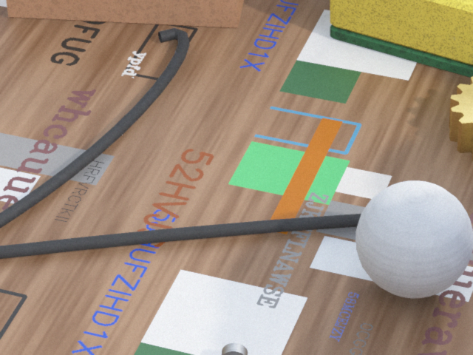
| camera-to-point (400,165) distance | 711 millimetres |
| the ball located at (414,239) camera distance | 623 millimetres |
| depth excess of point (143,80) over point (452,276) | 128 millimetres |
| range the ball located at (414,239) to point (433,280) | 18 millimetres |
| point (433,280) z distance from camera | 629 millimetres |
| sensor-to-point (39,337) distance | 641 millimetres |
| point (459,136) distance from viewpoint | 711 millimetres |
